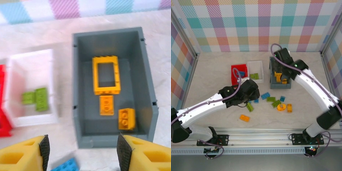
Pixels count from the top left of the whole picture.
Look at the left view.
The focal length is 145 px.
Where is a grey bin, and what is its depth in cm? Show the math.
Position in the image: (77, 91)
Endpoints: (73, 92), (152, 84)
Size in the image = √((152 - 73)² + (92 - 84)²) = 79 px
Physical size ≈ 14.9 cm
Distance = focal length × physical size / size in the image = 145 × 14.9 / 79 = 27.3 cm
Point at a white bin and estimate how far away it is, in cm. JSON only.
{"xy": [31, 119], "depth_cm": 34.9}
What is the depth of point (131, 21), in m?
0.460
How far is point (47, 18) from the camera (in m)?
0.507
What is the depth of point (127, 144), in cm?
7.5
